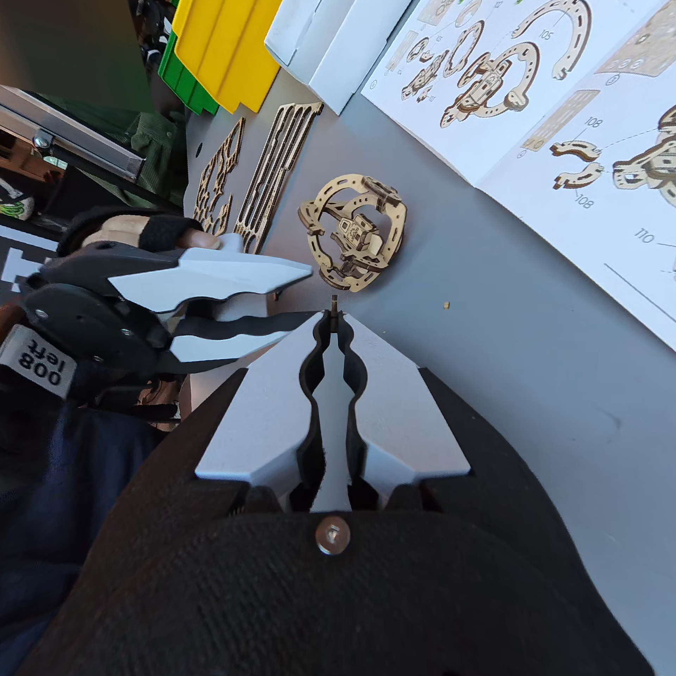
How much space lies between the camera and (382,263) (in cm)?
14.8

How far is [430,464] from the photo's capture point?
0.217ft

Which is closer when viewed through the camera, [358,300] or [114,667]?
[114,667]

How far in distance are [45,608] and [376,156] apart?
0.42 m

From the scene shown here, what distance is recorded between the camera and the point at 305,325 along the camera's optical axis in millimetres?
119

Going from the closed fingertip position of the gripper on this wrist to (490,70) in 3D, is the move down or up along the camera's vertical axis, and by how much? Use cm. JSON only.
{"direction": "up", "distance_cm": 11.3}

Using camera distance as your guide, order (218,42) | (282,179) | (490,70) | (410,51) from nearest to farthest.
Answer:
(490,70)
(410,51)
(282,179)
(218,42)

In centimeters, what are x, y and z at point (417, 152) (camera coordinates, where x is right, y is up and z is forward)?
(4.7, 11.1, 16.9)

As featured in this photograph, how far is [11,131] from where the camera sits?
596mm

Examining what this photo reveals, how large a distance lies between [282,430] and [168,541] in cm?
3.1

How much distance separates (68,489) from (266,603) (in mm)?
335

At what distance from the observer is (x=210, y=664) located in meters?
0.04

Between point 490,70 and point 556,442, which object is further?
point 490,70

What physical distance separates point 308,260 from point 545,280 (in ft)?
0.53

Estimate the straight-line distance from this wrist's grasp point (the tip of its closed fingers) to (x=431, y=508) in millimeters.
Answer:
108

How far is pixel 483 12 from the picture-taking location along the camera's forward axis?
0.490 feet

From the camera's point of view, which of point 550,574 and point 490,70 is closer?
point 550,574

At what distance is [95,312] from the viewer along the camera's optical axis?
0.510 feet

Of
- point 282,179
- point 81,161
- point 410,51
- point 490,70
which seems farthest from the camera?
point 81,161

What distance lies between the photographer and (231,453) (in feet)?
0.22

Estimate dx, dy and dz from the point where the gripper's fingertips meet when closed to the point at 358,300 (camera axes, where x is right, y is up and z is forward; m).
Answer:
(0.014, 0.011, 0.027)

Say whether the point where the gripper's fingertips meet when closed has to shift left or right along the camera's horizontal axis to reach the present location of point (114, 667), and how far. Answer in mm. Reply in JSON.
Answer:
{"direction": "left", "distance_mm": 28}

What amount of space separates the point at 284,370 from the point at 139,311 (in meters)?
0.13

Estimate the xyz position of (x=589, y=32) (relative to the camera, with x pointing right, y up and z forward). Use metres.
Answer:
(0.097, 0.118, 0.110)

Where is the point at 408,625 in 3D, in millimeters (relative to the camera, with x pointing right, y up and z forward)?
(10, -41, 41)

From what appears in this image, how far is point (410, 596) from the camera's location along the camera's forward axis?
43mm
